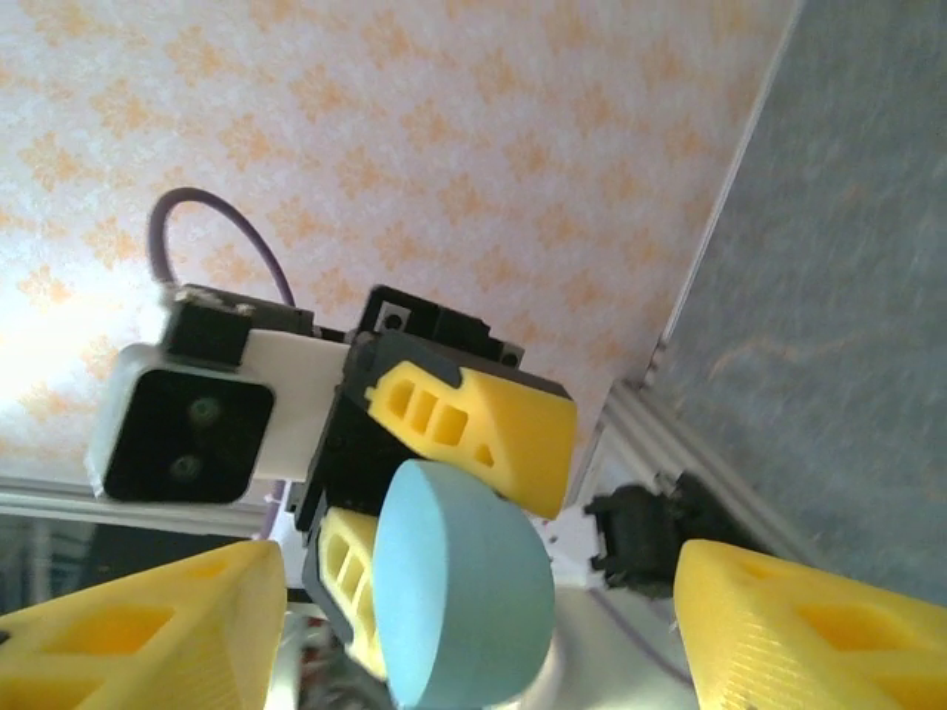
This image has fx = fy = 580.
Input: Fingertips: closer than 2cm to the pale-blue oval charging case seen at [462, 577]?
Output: Yes.
